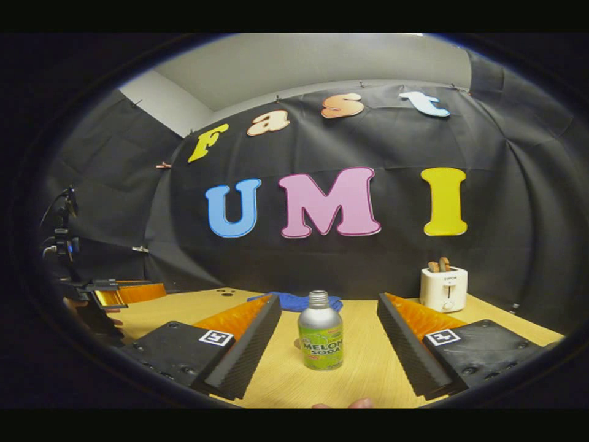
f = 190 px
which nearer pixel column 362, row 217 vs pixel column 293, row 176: pixel column 362, row 217
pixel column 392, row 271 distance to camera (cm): 56
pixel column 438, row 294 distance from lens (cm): 35
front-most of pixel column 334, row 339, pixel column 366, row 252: pixel column 334, row 339
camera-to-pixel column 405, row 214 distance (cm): 55
